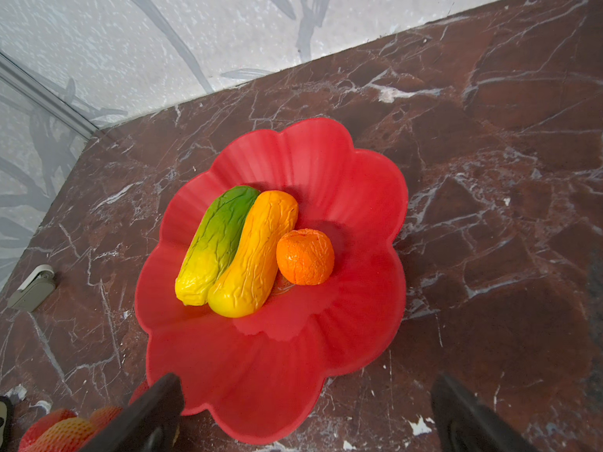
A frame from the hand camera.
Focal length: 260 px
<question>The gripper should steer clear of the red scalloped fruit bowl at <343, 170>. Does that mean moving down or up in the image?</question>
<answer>down</answer>
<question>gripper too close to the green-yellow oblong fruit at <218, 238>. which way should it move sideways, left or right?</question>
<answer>right</answer>
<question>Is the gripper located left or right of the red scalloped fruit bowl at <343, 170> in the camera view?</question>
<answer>left</answer>
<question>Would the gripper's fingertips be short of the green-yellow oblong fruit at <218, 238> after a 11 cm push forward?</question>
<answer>yep</answer>
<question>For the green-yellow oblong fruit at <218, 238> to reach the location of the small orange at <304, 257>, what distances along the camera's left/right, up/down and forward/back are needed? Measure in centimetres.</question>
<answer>right 8.0, down 1.4, back 4.4</answer>
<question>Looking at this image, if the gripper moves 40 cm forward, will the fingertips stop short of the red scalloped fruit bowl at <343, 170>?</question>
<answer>nope</answer>
